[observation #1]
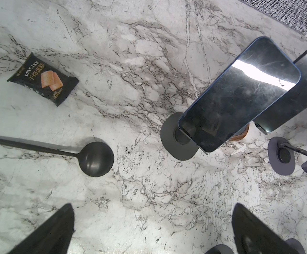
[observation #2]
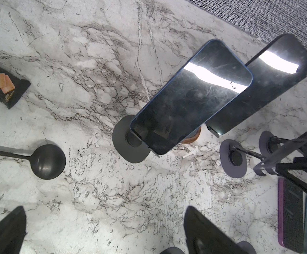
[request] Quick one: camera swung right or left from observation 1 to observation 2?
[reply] right
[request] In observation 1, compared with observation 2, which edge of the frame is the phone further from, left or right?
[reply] left
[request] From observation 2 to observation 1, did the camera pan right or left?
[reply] left
